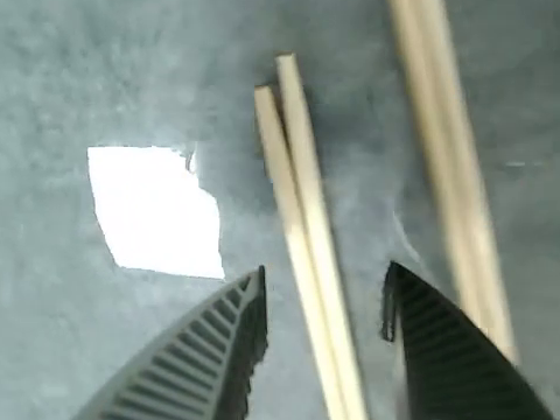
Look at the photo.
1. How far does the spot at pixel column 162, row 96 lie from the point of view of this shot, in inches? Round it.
It's 5 in away.
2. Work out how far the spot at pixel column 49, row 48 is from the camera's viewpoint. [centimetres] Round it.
Maybe 12 cm.
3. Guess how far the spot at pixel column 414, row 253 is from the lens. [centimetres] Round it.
Approximately 14 cm.
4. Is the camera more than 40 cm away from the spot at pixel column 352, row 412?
no
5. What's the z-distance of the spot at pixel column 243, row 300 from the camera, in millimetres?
Estimated at 113 mm.
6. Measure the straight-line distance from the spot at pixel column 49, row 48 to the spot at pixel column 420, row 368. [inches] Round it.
~4 in
